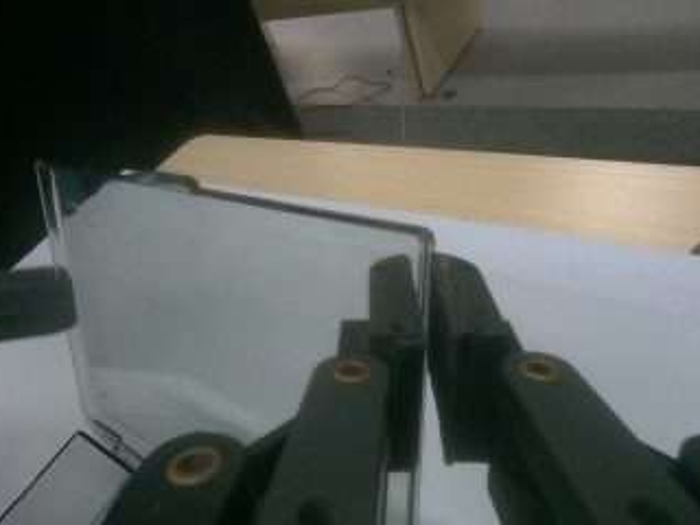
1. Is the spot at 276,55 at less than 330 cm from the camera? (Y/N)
Y.
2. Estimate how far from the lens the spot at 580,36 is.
171.8 cm.
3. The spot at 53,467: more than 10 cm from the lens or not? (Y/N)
Y.
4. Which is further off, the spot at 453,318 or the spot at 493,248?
The spot at 493,248.
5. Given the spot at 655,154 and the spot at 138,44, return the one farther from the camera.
The spot at 655,154.
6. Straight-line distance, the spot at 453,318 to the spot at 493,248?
22.1 cm.
